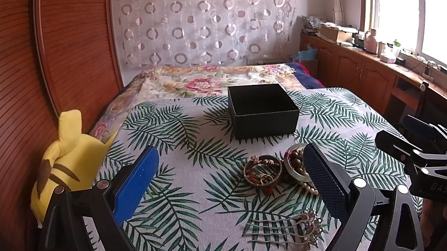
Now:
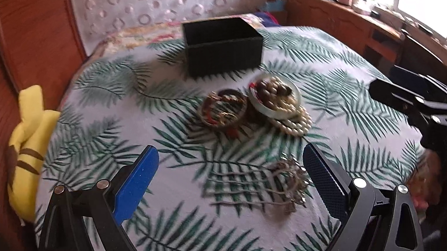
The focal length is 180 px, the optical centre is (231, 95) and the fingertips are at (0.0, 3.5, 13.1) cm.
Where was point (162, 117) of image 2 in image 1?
[211, 172]
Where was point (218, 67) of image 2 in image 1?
[259, 132]
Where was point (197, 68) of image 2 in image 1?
[242, 133]
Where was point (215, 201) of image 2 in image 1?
[252, 240]
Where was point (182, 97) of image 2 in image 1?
[228, 156]
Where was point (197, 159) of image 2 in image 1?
[240, 208]
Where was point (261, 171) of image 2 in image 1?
[288, 220]
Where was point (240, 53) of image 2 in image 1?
[279, 122]
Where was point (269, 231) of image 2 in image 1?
out of view
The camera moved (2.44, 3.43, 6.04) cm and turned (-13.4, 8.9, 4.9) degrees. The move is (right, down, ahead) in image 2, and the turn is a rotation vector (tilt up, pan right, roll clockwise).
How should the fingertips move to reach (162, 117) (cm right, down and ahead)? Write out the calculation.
Same point in image 1: (211, 172)
Lens distortion: too large to triangulate
Estimated depth ≈ 22.4 cm
Right of the camera ≈ -9.1 cm
Down from the camera ≈ 2.9 cm
Offset = (right, down, depth) - fingertips = (-9.1, 2.9, 22.4) - (0.0, 3.5, 13.1) = (-9.1, -0.6, 9.3) cm
If I closed now, would that point be between the fingertips? no
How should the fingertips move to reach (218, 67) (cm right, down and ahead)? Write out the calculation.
Same point in image 1: (259, 132)
Lens distortion: too large to triangulate
Estimated depth ≈ 28.7 cm
Right of the camera = (x - centre x) × depth / focal length = (218 - 231) × 28.7 / 180 = -2.1 cm
Down from the camera = (y - centre y) × depth / focal length = (67 - 95) × 28.7 / 180 = -4.5 cm
Offset = (right, down, depth) - fingertips = (-2.1, -4.5, 28.7) - (0.0, 3.5, 13.1) = (-2.1, -8.0, 15.6) cm
If I closed now, would that point be between the fingertips? no
